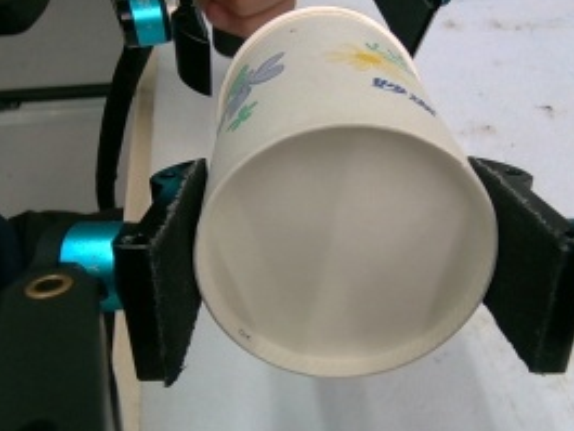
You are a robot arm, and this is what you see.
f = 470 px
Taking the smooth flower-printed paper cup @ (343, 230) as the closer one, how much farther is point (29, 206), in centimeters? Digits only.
105.9
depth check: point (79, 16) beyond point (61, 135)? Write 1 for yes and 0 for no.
1
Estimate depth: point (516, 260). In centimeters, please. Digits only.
8.2
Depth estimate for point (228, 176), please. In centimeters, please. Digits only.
7.9
